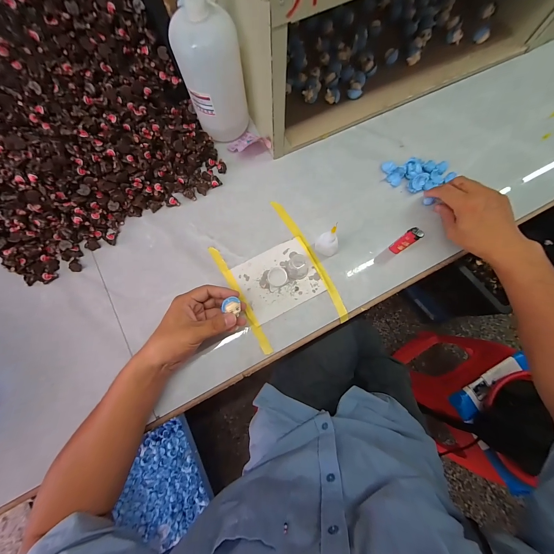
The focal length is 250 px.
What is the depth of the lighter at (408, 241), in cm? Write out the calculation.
Edges: (390, 251), (421, 230)
Physical size ~ 6.0 cm
Size in pixels = sqrt((421 - 390)**2 + (251 - 230)**2) = 37 px
Distance = focal length * physical size / size in pixels = 250 * 6.0 / 37 = 40.5 cm
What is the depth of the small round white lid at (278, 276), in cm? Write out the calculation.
Edges: (267, 276), (287, 276)
Physical size ~ 3.5 cm
Size in pixels = 287 - 267 = 20 px
Distance = focal length * physical size / size in pixels = 250 * 3.5 / 20 = 43.8 cm
